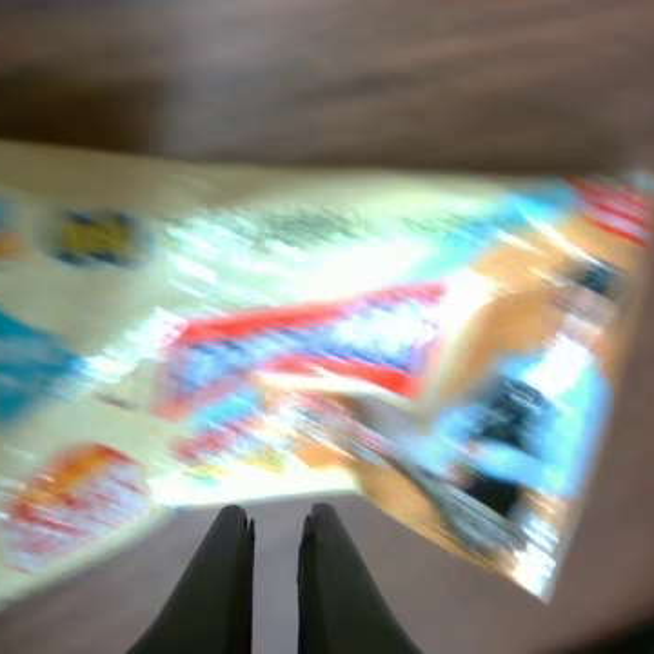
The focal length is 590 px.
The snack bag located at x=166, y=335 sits 0.089 metres from the gripper's fingertips.
